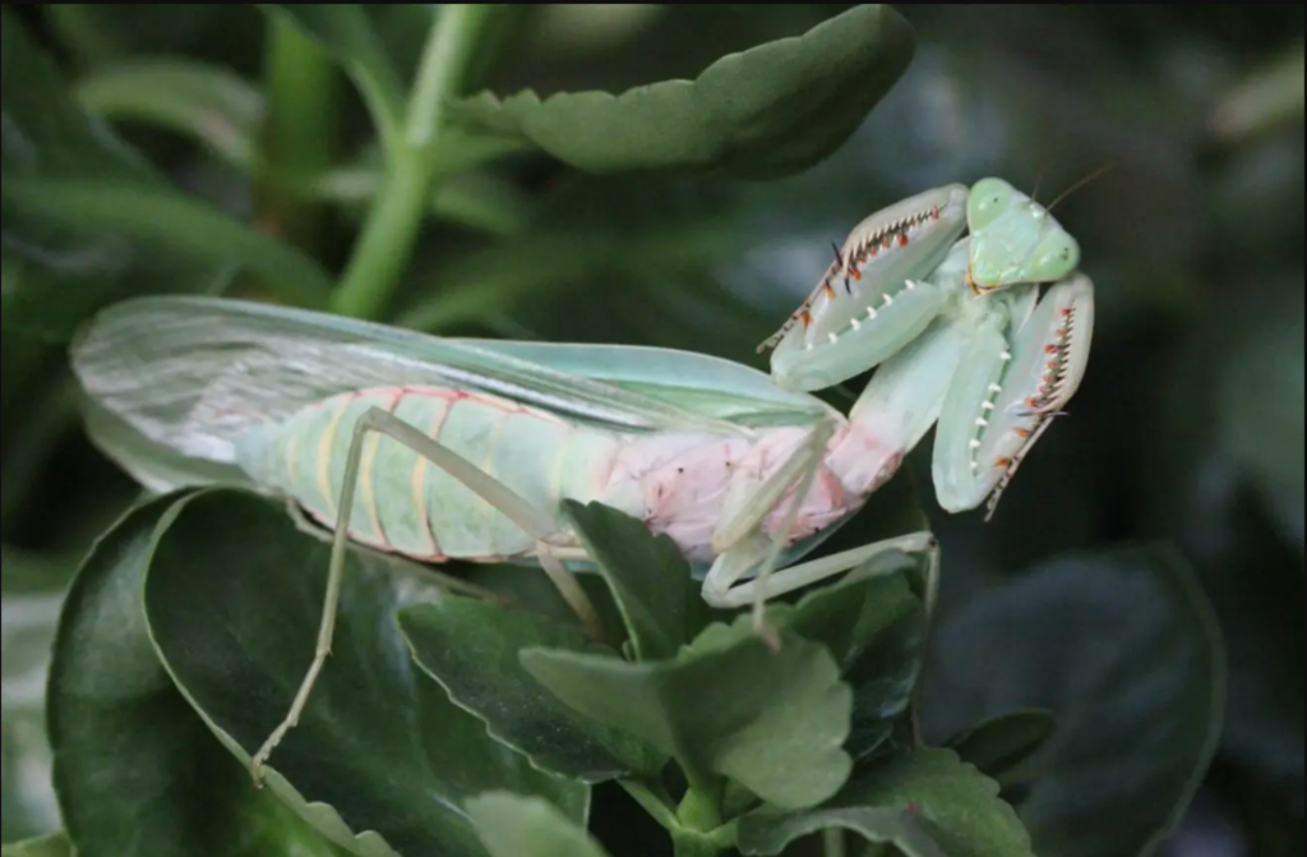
Question: Between the praying mantis at (620, 415) and the broad oval leaf at (723, 708), which is further from where the shot was taken?
Answer: praying mantis

Question: Could a parallel gripper set to 0.9 centimeters close around the praying mantis at (620, 415)? (Y/N)
Answer: N

Question: Need to know how long the praying mantis at (620, 415) is before moving on. Answer in cm. Leave out the unit.
Answer: 7.4

Question: Let me check the distance from the praying mantis at (620, 415) to the broad oval leaf at (723, 708). Answer in cm. Leave out the unit.
Answer: 3.8

